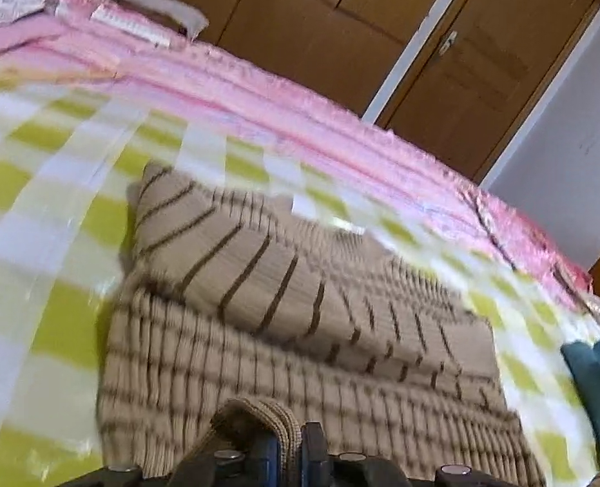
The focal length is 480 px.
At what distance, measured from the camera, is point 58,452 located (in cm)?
18.8

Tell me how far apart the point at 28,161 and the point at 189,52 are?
85.3 cm

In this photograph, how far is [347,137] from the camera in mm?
1042

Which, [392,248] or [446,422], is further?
[392,248]

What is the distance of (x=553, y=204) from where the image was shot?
273.3cm

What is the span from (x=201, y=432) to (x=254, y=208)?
10.25 inches

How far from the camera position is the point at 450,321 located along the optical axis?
49.1 centimetres

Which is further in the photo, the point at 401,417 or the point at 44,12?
the point at 44,12

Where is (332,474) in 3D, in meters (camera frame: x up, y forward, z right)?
(-0.052, 0.101, 0.008)

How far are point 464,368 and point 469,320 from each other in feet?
0.39

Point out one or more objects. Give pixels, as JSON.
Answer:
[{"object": "pink quilt", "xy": [286, 118]}]

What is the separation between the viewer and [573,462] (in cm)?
41.4

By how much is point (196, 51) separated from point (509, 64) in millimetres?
2513

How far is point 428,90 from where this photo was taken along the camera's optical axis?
2.97 m

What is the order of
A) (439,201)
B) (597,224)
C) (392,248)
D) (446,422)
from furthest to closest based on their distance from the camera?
(597,224) > (439,201) > (392,248) > (446,422)

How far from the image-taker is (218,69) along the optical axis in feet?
3.35

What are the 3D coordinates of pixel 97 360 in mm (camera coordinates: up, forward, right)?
(-63, 247, -113)

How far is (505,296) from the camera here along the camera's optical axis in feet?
2.28
